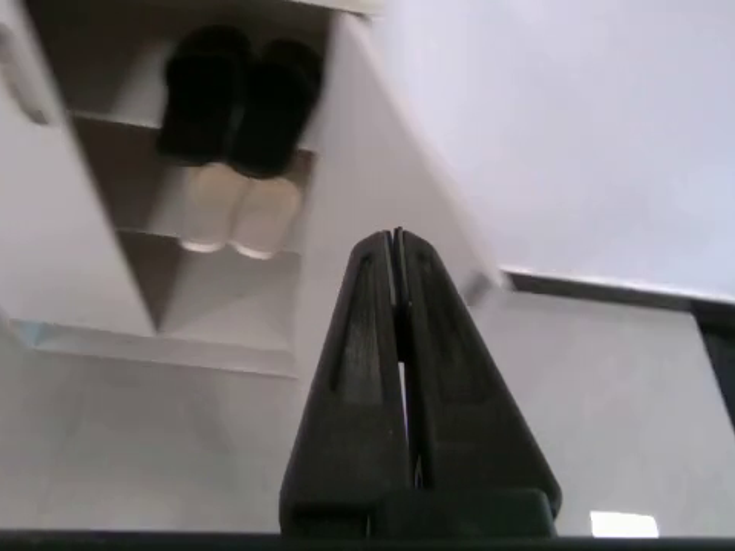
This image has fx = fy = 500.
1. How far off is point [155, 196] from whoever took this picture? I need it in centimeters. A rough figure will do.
71 centimeters
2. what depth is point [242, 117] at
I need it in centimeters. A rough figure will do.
57 centimeters
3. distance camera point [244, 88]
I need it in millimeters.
567 millimeters
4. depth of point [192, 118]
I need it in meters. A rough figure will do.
0.57 meters
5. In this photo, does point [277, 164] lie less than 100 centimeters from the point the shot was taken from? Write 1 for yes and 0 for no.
1
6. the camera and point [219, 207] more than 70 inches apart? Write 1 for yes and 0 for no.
0
